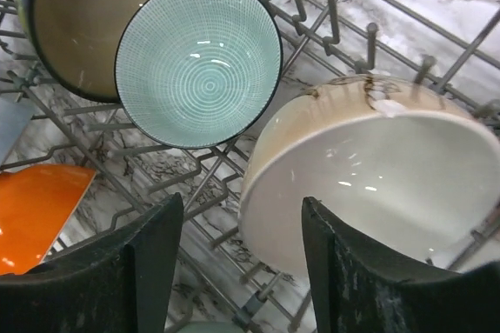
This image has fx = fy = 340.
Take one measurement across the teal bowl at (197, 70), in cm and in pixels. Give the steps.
Physical span: about 11.1 cm
Edges: (121, 99), (275, 27)
Apparent span = sqrt((275 - 121)^2 + (99 - 27)^2) = 170 px
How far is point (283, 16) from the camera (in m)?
0.263
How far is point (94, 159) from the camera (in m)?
0.317
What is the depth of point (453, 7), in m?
0.238
